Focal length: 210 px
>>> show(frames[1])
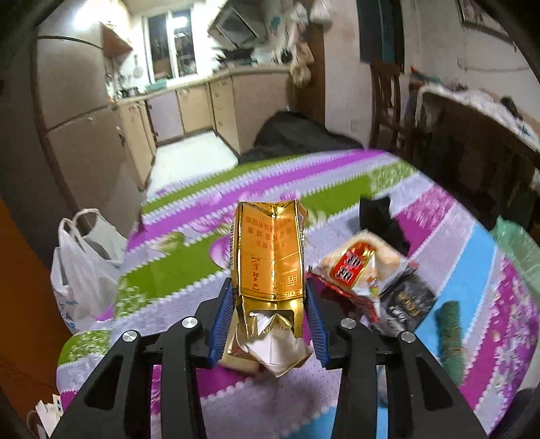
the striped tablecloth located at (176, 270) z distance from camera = 0.220 meters.
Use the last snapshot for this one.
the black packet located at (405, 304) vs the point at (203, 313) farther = The black packet located at (405, 304).
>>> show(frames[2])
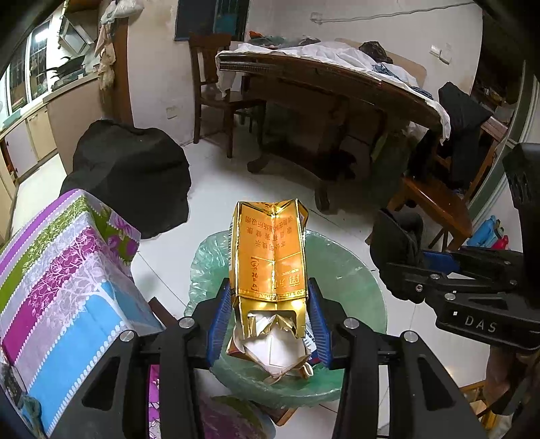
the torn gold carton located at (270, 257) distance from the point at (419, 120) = 0.672 meters.
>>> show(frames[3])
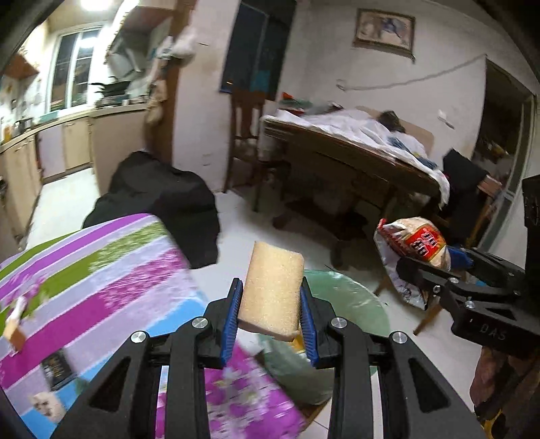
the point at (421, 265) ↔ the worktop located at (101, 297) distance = 0.425 meters.
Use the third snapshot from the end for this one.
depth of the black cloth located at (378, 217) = 0.208 meters.
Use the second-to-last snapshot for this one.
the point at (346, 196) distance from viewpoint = 1.229 meters.
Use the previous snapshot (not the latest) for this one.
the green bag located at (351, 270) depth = 0.296 meters.
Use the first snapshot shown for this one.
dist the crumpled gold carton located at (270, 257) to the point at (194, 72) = 3.528 meters.
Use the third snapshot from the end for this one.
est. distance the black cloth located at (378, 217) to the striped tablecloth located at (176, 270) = 0.238 meters.
